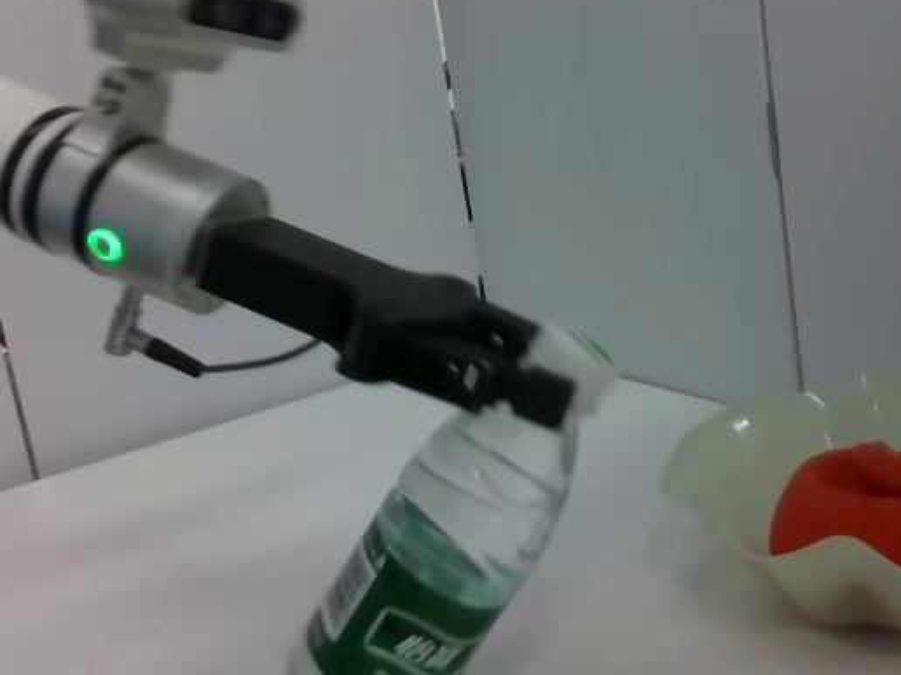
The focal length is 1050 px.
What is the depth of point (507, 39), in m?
0.866
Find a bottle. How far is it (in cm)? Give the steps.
Position in the image: (458, 534)
Opposite edges: (398, 482), (533, 566)
Apparent span = sqrt((533 - 398)**2 + (566 - 482)**2) = 159 px
Physical span ~ 5.7 cm
Depth = focal length * physical span / apparent span = 1050 * 5.7 / 159 = 37.6 cm
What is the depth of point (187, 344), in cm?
87.4
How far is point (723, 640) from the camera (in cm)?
45.5
